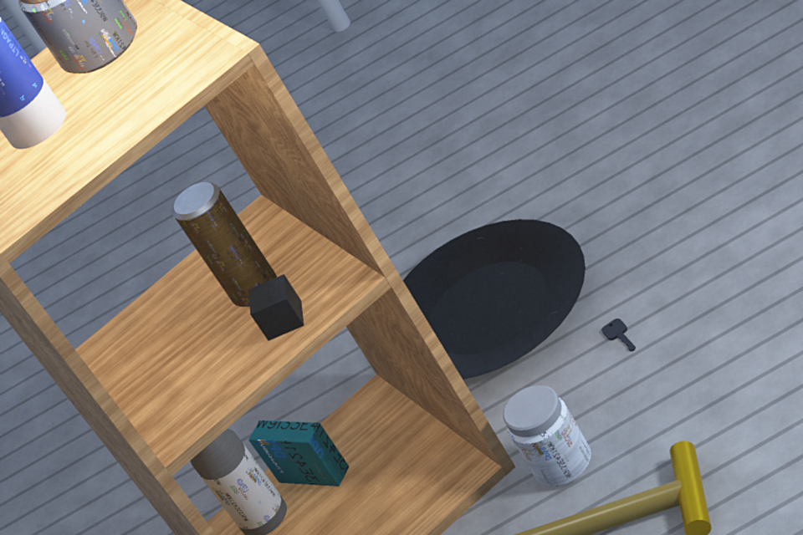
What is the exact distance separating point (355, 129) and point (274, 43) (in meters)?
0.323

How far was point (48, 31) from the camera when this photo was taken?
1926 millimetres

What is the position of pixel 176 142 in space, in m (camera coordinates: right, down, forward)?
(-0.329, -0.182, 3.000)

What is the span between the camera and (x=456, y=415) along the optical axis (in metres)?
2.215

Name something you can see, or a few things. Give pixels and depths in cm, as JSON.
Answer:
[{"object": "bottle", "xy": [240, 485], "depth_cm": 224.6}, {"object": "jar", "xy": [546, 435], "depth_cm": 211.9}]

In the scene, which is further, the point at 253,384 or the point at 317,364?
the point at 317,364

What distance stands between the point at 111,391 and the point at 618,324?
0.581 m

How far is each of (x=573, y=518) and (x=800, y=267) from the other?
399 mm

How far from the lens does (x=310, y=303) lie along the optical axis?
2058 millimetres

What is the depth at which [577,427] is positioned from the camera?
2158 mm

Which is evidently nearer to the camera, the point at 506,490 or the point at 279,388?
the point at 506,490

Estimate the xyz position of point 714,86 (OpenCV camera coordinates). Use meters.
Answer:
(0.388, -0.224, 2.546)

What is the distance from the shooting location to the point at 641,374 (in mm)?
2239

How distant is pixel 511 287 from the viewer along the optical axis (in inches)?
95.72

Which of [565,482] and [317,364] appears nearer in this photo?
[565,482]

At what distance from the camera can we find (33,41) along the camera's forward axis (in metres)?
2.897

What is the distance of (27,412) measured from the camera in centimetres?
268.0

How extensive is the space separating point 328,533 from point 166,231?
2.381ft
